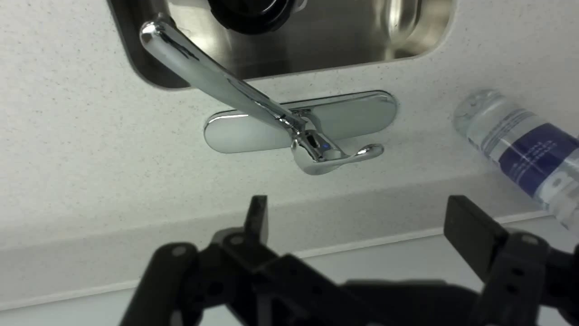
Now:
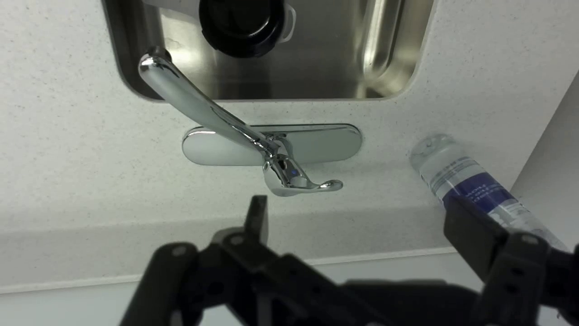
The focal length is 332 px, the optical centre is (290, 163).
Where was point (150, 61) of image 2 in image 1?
[152, 28]
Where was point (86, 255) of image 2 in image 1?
[122, 259]
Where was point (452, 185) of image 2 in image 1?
[509, 144]
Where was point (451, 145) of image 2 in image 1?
[500, 100]
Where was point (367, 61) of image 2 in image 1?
[392, 23]
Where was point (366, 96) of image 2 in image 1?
[396, 57]
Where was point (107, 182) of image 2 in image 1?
[134, 182]
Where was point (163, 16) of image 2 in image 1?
[171, 4]
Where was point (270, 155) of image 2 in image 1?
[297, 132]
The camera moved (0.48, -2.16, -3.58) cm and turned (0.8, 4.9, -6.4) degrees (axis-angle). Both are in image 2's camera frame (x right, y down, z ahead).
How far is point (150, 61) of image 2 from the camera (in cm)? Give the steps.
Same point in image 1: (152, 28)
Lens distortion: small
With the camera's turn undone = (152, 28) rotated by (-0.8, -4.9, 6.4) degrees = (135, 12)
Disparity in y = 12 - 61 = -49 px
Pixels from centre = 12 - 163 = -151 px
Depth = (focal length * move down - pixels from centre * move ahead) / disparity = (332 * (-2.16) - (-151) * (-3.58)) / (-49) = (-717.12 - 540.58) / (-49) = -1257.7 / (-49) = 25.7 cm
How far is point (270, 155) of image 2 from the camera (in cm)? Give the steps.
Same point in image 1: (297, 132)
Lens distortion: small
With the camera's turn undone = (297, 132) rotated by (-0.8, -4.9, 6.4) degrees = (272, 136)
Disparity in y = 136 - 155 = -19 px
Pixels from centre = 136 - 163 = -27 px
Depth = (focal length * move down - pixels from centre * move ahead) / disparity = (332 * (-2.16) - (-27) * (-3.58)) / (-19) = (-717.12 - 96.66) / (-19) = -813.78 / (-19) = 42.8 cm
